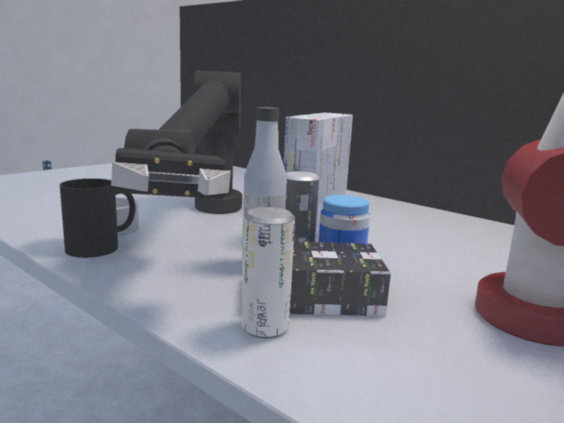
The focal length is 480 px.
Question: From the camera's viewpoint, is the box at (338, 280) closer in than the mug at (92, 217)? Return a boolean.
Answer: true

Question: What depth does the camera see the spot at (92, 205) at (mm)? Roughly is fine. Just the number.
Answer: 692

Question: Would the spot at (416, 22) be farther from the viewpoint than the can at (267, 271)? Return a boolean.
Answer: true

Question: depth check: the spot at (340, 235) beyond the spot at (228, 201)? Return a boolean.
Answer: false

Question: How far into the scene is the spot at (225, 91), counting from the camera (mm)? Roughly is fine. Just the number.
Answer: 868

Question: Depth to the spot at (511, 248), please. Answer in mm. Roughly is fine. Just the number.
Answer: 568

